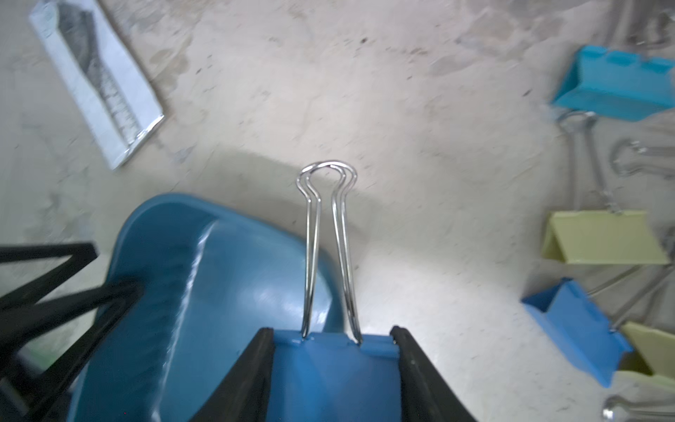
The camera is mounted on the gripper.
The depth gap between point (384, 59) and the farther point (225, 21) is 1.2 inches.
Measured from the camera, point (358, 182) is 7.7 inches away.
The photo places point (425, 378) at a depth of 2.4 inches.
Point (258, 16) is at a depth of 8.6 inches.
